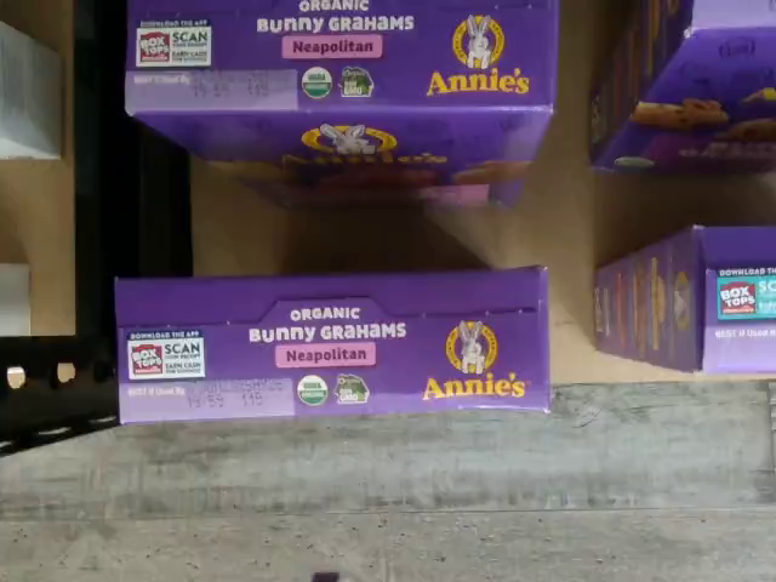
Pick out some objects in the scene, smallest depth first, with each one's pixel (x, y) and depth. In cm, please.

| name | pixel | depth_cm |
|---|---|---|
| purple cracker box | [699, 298] | 22.0 |
| purple cracker box | [190, 349] | 23.1 |
| purple cracker box | [309, 101] | 23.1 |
| purple cracker box | [689, 85] | 27.7 |
| white box | [30, 73] | 42.5 |
| white box | [15, 279] | 43.9 |

